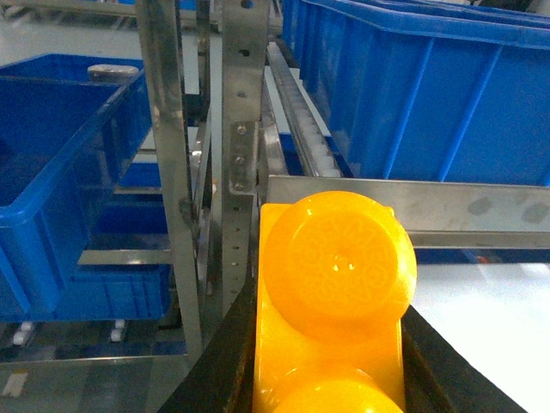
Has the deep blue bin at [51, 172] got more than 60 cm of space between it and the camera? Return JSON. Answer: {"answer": false}
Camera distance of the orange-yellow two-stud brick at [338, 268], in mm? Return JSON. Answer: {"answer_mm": 64}
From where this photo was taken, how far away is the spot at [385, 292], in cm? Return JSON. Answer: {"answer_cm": 6.6}
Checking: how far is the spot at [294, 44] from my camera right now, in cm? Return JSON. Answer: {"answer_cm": 91.2}
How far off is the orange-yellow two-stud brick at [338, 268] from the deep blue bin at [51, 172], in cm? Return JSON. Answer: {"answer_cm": 45.1}
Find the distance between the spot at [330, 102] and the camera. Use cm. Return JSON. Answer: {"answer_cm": 51.3}
